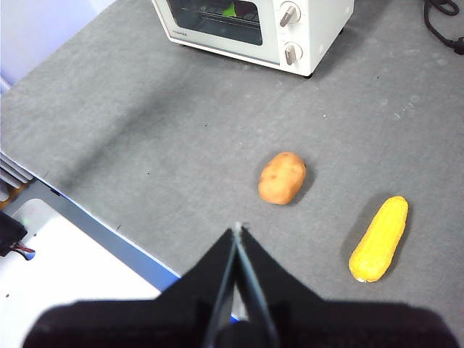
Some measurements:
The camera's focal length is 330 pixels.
est. length of the yellow corn cob at column 378, row 238: 130 millimeters
the brown potato at column 282, row 177 to the eggplant at column 230, row 11 dist: 336 millimeters
the eggplant at column 230, row 11 depth estimate: 600 millimeters
sensor-to-oven at column 319, row 22 distance: 566 millimeters
gripper opening for the brown potato at column 282, row 177: 64 millimeters
